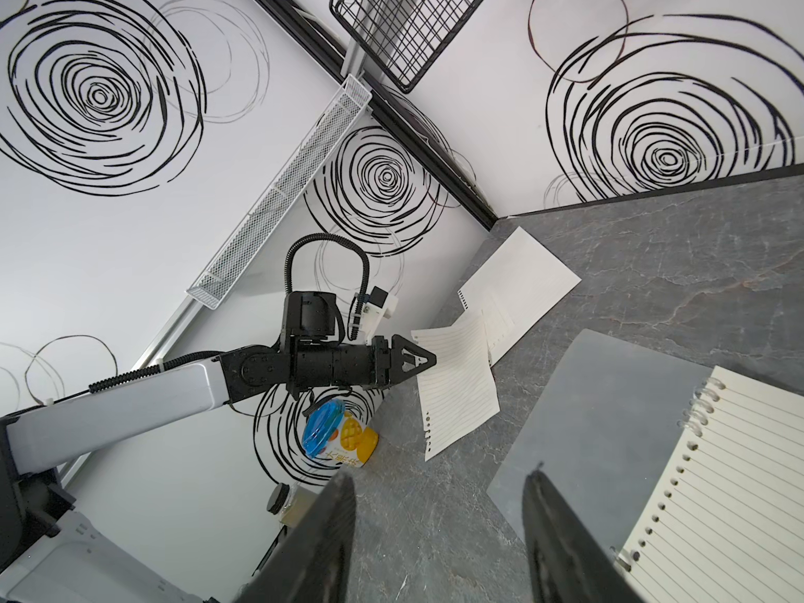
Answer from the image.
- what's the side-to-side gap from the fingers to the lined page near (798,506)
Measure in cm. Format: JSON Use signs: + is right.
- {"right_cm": 21.5}
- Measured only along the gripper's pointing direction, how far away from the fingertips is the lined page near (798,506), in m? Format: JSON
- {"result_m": 0.072}
